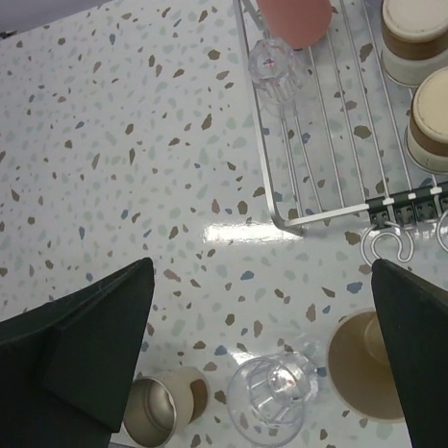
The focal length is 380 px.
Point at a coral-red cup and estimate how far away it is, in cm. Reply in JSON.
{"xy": [291, 12], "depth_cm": 39.1}
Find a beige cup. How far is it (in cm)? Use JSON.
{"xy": [362, 361], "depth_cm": 38.6}
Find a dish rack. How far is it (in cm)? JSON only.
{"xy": [276, 217], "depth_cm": 38.4}
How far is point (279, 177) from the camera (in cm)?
48.5
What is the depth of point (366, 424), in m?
0.410
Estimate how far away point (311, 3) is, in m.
0.393
